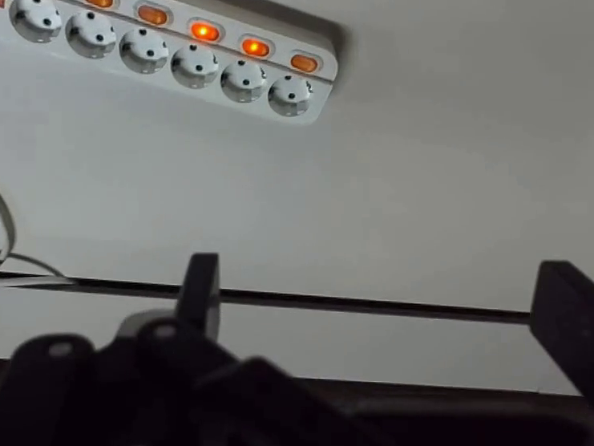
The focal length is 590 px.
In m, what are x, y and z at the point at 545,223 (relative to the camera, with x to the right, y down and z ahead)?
(0.277, 0.000, 0.672)

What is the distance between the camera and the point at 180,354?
0.353 feet

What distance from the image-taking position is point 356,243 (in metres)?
0.674

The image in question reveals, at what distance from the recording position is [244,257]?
679 mm

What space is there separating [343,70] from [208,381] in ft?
1.532

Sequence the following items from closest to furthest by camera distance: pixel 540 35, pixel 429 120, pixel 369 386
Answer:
pixel 540 35
pixel 429 120
pixel 369 386

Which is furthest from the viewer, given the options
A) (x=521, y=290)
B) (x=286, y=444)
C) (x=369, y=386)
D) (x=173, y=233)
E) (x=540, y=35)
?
(x=369, y=386)

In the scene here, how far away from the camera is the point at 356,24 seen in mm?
500

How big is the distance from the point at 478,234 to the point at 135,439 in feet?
2.006

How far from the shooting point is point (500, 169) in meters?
0.616

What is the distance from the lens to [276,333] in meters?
0.772

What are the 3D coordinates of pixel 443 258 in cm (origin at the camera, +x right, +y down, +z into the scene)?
(17.2, 4.2, 70.1)

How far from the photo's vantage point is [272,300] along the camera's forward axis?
0.735 m

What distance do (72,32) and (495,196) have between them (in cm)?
44.8

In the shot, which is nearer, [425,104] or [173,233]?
[425,104]

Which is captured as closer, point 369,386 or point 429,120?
point 429,120

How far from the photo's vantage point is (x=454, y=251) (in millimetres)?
694

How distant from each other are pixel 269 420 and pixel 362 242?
1.954 feet

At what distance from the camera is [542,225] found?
67.5 centimetres

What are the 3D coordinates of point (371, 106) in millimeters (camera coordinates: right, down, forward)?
(70, -110, 555)

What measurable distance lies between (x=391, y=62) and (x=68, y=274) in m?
0.435

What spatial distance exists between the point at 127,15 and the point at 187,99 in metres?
0.105

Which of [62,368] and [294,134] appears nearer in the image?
[62,368]
